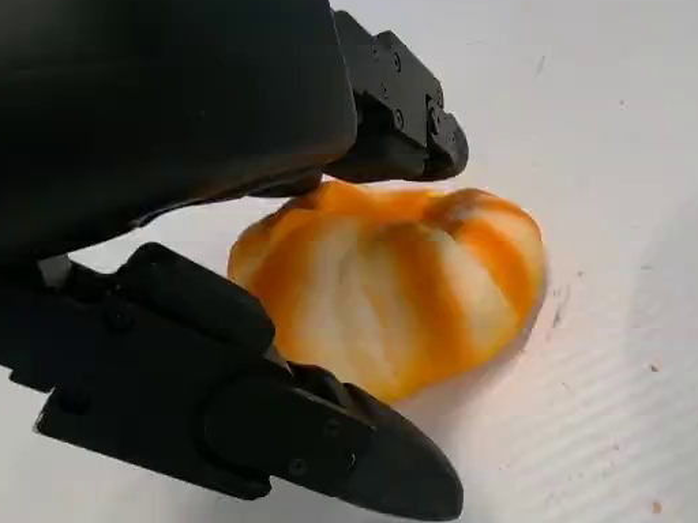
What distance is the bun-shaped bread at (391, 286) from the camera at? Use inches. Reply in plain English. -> The bun-shaped bread at (391, 286) sits 6.1 inches from the camera.
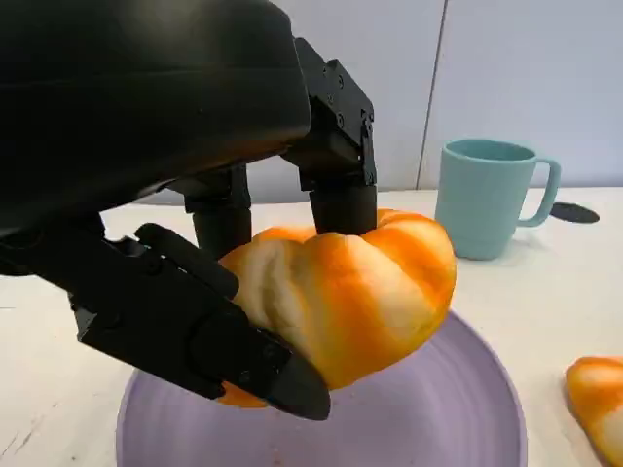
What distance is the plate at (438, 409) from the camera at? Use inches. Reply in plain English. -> The plate at (438, 409) sits 8.4 inches from the camera.
